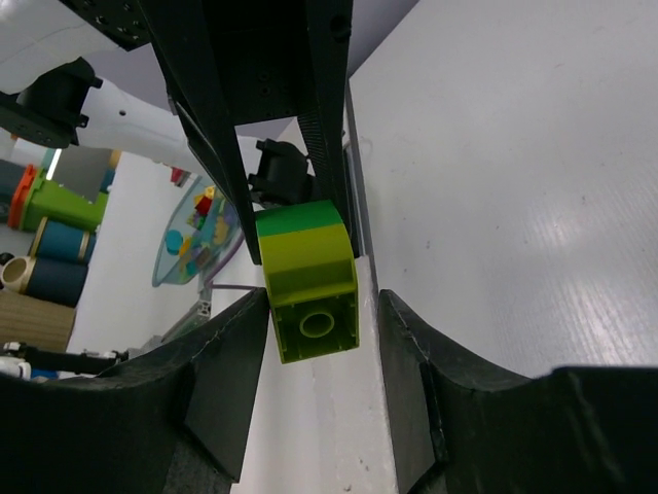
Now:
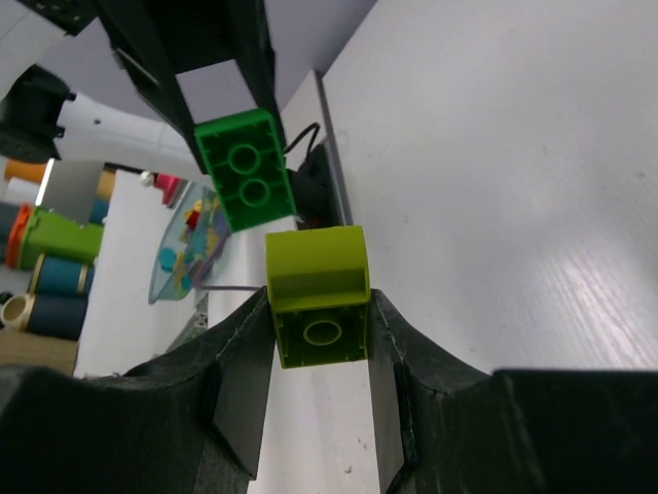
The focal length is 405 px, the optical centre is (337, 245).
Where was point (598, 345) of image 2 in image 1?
hidden
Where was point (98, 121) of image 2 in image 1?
[123, 113]
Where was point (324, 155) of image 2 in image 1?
[345, 161]
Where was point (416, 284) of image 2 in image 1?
[433, 313]
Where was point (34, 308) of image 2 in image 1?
[34, 271]
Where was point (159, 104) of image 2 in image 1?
[211, 151]
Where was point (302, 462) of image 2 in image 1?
[300, 469]
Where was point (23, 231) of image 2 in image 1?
[27, 192]
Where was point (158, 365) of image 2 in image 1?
on the gripper
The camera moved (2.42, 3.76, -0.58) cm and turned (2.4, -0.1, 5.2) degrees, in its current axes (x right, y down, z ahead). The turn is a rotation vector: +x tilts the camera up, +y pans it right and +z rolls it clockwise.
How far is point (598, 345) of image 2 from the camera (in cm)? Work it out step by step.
Same point in image 1: hidden, so can't triangulate
Depth by eye ≈ 26.5 cm
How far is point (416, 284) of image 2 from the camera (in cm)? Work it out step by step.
Same point in image 1: (433, 313)
Lens distortion: small
Without the rotation = (433, 313) rotated by (-2.4, 0.1, -5.2) degrees = (441, 321)
Shift in y = 321 - 284 = 37 px
Pixels from centre = 321 - 245 = 76 px
Depth = (focal length × move down - pixels from centre × move ahead) / shift = (405 × 3.76 - 76 × (-0.58)) / 37 = (1522.8 - (-44.08)) / 37 = 1566.88 / 37 = 42.3 cm
